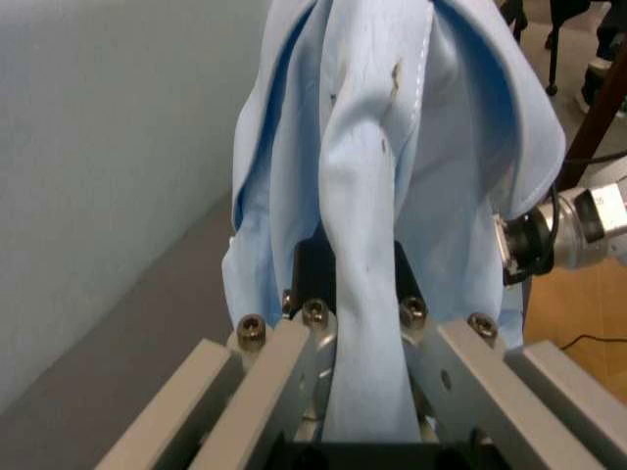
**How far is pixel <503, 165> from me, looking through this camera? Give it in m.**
0.14 metres

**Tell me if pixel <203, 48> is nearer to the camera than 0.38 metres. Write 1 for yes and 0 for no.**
0

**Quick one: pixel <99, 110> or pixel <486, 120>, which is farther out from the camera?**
pixel <99, 110>

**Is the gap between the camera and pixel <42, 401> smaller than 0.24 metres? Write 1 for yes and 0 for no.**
0

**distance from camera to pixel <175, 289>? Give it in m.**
0.56 metres

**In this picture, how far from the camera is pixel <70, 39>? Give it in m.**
0.43 metres

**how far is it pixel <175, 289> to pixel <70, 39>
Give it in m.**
0.31 metres

